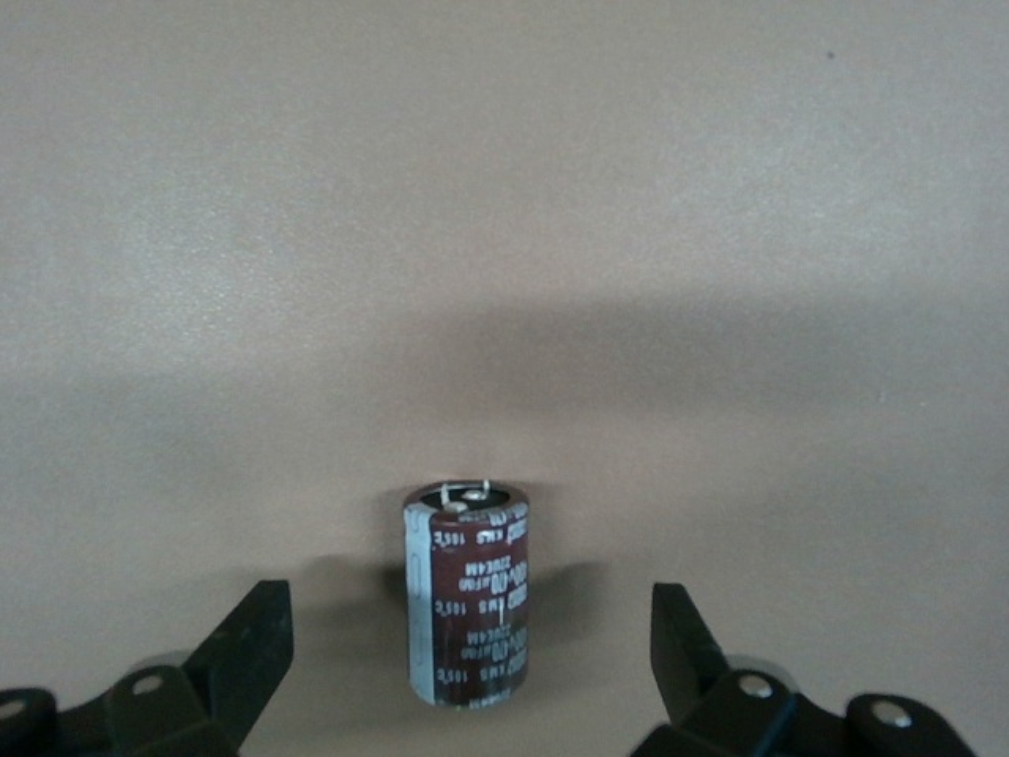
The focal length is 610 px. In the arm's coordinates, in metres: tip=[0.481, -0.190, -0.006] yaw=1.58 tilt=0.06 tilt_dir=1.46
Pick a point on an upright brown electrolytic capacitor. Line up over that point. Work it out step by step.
Upright brown electrolytic capacitor: pixel (469, 592)
Going straight down, the gripper lands at: (471, 616)
Offset right in the image ≈ 0.000 m
Offset up in the image ≈ 0.019 m
Image right, in the arm's axes = (cos(yaw), sin(yaw)) = (cos(1.58), sin(1.58)) = (-0.009, 1.000)
Image up, in the arm's axes = (-sin(yaw), cos(yaw)) = (-1.000, -0.009)
Move = offset right × image right + offset up × image up = 0.000 × (-0.009, 1.000) + 0.019 × (-1.000, -0.009) = (-0.019, 0.000) m
Target = tip + move = (0.481, -0.190) + (-0.019, 0.000) = (0.462, -0.190) m
Distance to move = √((-0.019)² + 0.000²) = 0.019 m
Lined up before the move (within 0.02 m)? 0.019 < 0.02, so yes
